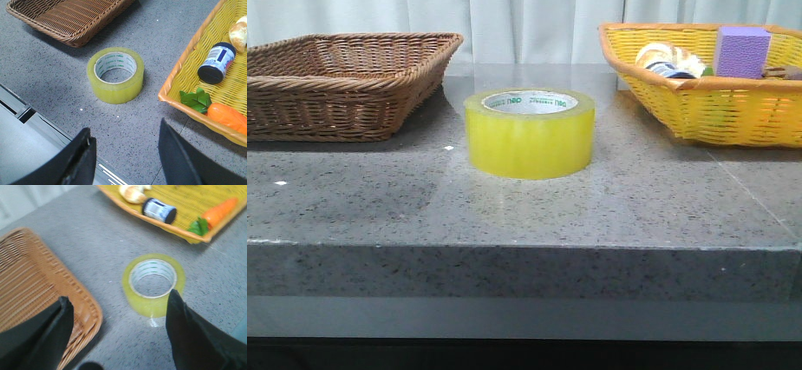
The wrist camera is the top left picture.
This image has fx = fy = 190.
The true length of the dark jar located at column 216, row 64, not its pixel size, is 0.088 m.
A gripper closing on the dark jar located at column 216, row 64 needs an opening of about 0.042 m.
The vector from the dark jar located at column 216, row 64 to the toy carrot located at column 227, row 115 has a length of 0.099 m.
